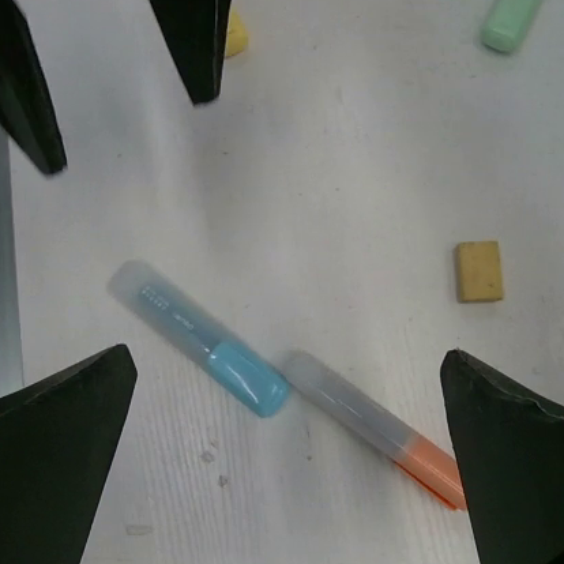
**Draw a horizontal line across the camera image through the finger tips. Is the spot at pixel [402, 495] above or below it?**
Below

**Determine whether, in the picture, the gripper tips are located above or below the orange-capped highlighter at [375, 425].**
Above

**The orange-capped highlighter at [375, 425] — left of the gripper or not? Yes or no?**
No

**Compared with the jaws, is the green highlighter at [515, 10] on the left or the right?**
Right

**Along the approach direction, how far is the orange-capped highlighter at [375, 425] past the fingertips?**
About 0.042 m

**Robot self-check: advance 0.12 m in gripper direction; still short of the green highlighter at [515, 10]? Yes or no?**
Yes

